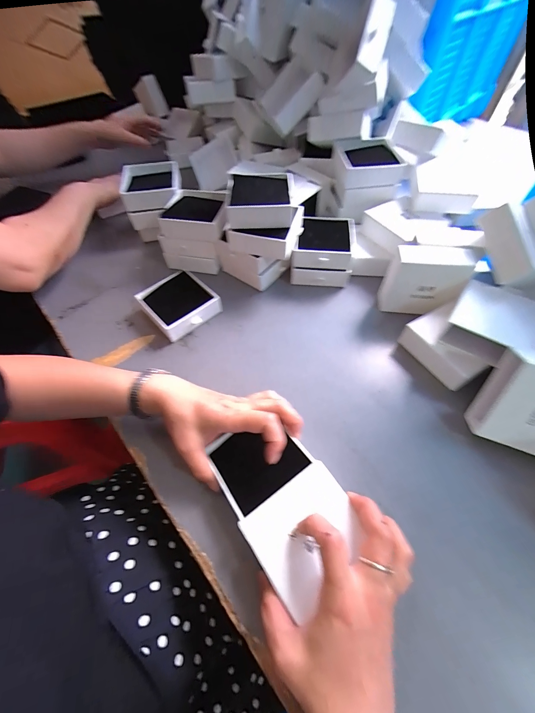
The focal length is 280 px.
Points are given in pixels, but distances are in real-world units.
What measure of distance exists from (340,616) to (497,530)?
201 millimetres

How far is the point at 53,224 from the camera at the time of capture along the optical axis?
407mm

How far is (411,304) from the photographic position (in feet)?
1.33

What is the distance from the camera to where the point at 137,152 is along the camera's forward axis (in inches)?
26.56

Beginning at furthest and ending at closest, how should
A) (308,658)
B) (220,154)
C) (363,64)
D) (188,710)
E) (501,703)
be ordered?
(220,154), (363,64), (188,710), (501,703), (308,658)

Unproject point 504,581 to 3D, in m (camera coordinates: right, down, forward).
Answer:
(0.218, 0.207, 0.258)

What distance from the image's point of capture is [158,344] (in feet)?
1.32

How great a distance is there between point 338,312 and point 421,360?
127mm

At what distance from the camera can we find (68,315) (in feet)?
1.45

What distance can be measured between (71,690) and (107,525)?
13.5 cm

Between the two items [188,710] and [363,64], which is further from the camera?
[363,64]

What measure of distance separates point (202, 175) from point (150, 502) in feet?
2.58

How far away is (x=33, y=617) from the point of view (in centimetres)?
17.3

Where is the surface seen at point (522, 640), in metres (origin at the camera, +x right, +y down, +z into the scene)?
(0.212, 0.237, 0.234)

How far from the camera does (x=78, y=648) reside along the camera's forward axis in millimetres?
199

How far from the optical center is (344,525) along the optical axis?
242 mm

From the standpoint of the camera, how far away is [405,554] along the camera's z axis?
22.0 centimetres

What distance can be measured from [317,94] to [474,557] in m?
0.68

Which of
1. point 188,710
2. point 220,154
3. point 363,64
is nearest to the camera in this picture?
point 188,710

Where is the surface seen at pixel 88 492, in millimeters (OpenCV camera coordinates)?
(-224, 171, 352)

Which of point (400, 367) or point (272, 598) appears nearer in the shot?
point (272, 598)

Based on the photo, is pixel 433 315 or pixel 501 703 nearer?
pixel 501 703

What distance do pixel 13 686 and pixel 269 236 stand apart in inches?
16.63
